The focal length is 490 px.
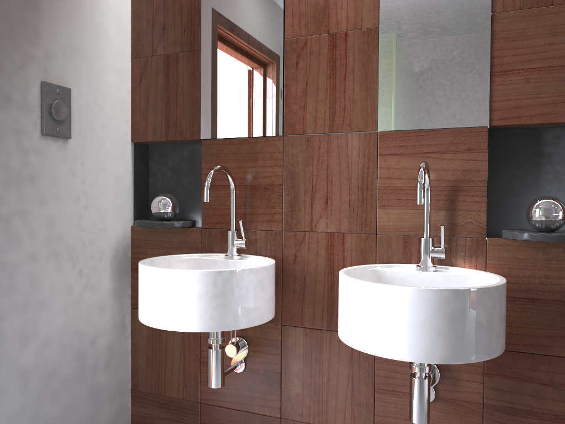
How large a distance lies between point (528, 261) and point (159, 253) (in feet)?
4.06

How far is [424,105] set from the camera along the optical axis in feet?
4.77

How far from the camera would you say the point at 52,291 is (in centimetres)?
154

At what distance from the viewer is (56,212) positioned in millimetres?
1551

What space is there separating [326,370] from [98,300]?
829 millimetres

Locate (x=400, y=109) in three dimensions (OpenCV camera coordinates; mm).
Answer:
(357, -310, 1481)

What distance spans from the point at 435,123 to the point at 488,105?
0.15 m

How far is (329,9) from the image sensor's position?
1.56 m

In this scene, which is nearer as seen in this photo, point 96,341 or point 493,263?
point 493,263

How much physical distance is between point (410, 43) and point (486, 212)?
1.80ft

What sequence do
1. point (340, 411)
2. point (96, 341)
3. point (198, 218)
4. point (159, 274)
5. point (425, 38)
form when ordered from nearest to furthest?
1. point (159, 274)
2. point (425, 38)
3. point (340, 411)
4. point (96, 341)
5. point (198, 218)

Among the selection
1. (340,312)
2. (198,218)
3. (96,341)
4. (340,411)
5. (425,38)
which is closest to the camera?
(340,312)

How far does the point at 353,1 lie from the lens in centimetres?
153

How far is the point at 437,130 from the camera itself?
4.74ft

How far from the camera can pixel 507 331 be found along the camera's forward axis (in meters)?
1.39

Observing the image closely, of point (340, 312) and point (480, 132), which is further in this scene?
point (480, 132)

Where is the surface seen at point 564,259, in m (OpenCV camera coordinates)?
(0.76, 0.13, 1.33)

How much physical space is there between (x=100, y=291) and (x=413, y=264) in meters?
1.08

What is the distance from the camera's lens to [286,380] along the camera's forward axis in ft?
5.40

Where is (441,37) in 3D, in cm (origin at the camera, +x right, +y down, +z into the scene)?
(46, -51, 143)

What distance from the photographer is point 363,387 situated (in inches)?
60.9

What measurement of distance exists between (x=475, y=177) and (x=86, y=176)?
1.25 meters

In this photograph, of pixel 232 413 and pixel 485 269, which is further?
pixel 232 413
